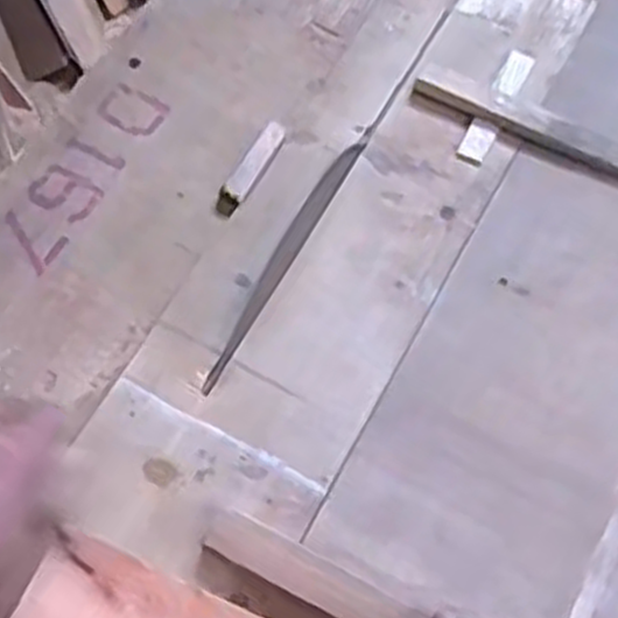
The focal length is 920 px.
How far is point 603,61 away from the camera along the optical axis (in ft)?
2.512

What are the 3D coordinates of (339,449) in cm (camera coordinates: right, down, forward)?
(1.9, 9.0, 58.3)

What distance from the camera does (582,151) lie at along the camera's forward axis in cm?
70.9

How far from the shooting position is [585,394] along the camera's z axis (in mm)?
618

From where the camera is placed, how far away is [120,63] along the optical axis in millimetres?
736

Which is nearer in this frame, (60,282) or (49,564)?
(49,564)

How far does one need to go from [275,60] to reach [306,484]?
0.359 m

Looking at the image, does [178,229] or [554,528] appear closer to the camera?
[554,528]

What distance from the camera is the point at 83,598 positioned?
0.500m

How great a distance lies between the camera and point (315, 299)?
2.103 ft

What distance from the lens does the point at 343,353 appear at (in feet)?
2.032

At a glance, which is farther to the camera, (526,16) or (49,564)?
(526,16)

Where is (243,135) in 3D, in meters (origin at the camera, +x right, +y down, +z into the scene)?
(-0.051, -0.129, 0.705)

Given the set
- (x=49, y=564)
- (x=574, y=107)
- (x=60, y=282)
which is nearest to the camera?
(x=49, y=564)

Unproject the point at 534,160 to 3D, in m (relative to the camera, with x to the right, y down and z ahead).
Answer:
(0.165, -0.108, 0.709)

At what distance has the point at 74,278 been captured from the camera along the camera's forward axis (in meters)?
0.643

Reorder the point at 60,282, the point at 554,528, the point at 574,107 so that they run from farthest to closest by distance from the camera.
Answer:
the point at 574,107 → the point at 60,282 → the point at 554,528

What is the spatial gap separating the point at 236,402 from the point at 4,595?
188mm

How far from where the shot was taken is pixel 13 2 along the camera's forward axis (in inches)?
59.10

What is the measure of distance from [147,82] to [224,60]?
6.5 cm

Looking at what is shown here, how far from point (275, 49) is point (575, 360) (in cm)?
34.3

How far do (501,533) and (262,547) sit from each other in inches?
5.96

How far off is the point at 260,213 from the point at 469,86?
0.202m
